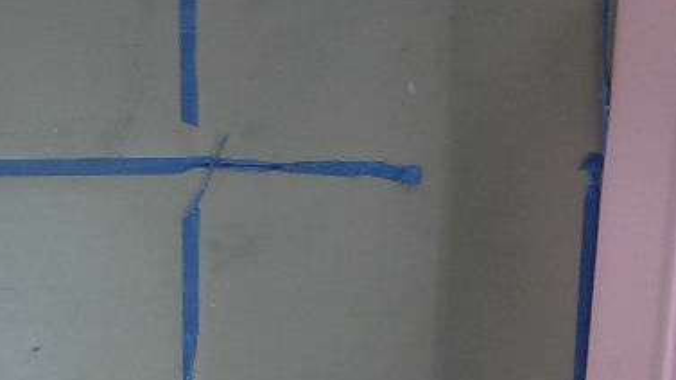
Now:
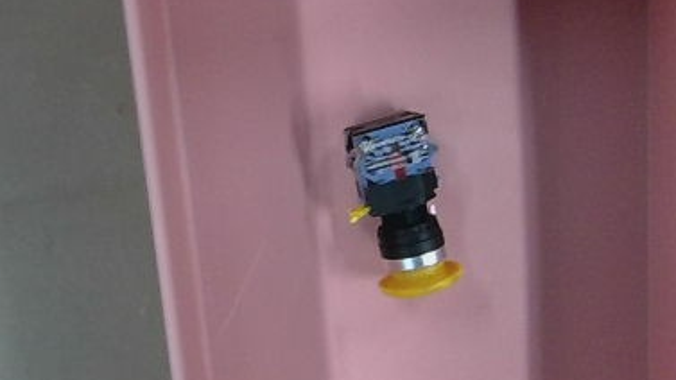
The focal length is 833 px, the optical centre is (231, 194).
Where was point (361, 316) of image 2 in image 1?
out of view
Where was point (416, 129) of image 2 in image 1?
out of view
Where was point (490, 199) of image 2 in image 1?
out of view
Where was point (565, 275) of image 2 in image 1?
out of view
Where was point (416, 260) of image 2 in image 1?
out of view
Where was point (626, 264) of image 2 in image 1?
out of view
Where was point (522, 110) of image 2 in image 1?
out of view
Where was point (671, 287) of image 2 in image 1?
out of view
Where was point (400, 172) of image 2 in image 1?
out of view
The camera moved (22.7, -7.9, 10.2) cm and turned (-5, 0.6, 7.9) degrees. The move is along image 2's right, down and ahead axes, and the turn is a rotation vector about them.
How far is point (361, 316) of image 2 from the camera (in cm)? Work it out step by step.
In image 1: out of view, so can't triangulate
Estimated depth ≈ 39.6 cm
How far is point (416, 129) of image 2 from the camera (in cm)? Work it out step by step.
In image 1: out of view, so can't triangulate
Estimated depth ≈ 35.3 cm
